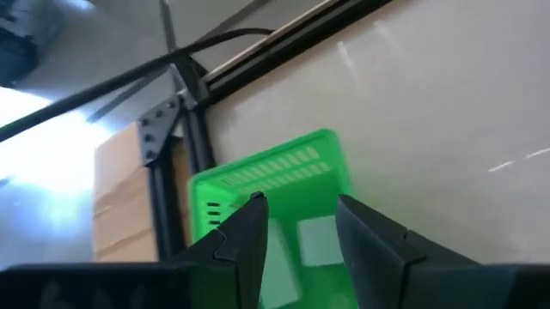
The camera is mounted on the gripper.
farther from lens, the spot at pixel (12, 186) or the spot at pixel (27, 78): The spot at pixel (27, 78)
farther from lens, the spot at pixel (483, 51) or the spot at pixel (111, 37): The spot at pixel (111, 37)
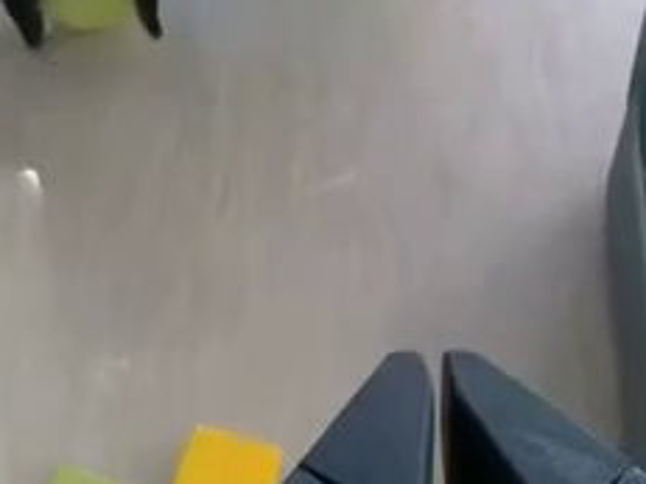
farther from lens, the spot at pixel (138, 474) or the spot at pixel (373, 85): The spot at pixel (373, 85)
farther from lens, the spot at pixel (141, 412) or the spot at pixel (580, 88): The spot at pixel (580, 88)
